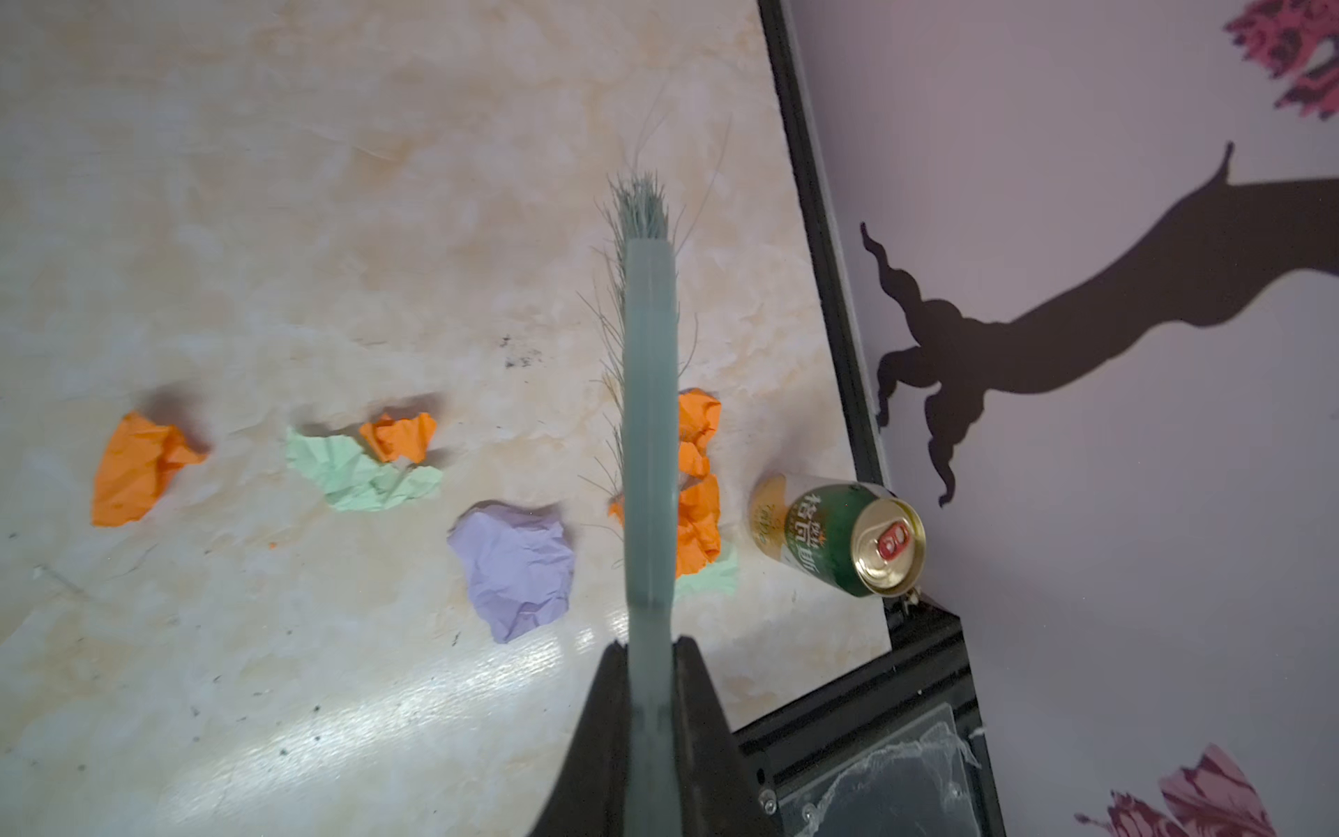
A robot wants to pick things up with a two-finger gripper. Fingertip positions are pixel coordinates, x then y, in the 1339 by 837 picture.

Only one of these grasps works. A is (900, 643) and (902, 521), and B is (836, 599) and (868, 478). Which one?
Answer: B

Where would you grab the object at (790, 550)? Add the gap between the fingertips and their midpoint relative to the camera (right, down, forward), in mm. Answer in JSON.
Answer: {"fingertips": [[835, 606], [859, 465]], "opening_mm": 85, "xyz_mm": [128, 83, 303]}

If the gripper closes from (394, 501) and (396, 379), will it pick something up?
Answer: Yes

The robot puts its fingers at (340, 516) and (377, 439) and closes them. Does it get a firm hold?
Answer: No

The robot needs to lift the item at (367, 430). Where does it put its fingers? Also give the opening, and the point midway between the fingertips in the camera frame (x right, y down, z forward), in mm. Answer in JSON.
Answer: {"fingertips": [[346, 475], [460, 395]], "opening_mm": 80, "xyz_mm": [-156, 22, 301]}

